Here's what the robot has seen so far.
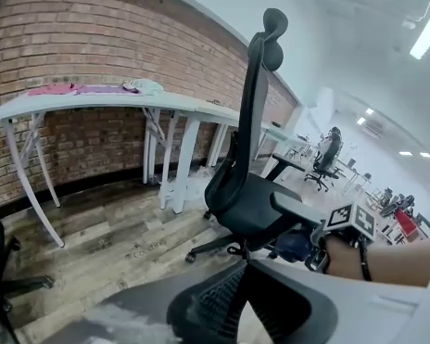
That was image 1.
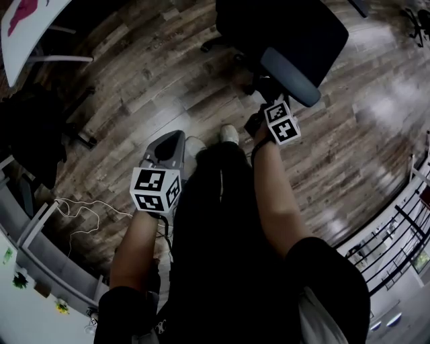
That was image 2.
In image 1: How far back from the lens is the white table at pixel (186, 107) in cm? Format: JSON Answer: {"estimate_cm": 59.8}
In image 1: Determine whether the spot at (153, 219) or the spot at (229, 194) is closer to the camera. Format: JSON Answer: {"estimate": "spot at (229, 194)"}
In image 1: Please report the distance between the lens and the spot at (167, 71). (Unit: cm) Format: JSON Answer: {"estimate_cm": 94.4}
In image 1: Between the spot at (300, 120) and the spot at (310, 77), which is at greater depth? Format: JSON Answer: {"estimate": "spot at (300, 120)"}
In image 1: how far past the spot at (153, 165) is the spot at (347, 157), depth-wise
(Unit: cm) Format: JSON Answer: {"estimate_cm": 245.4}
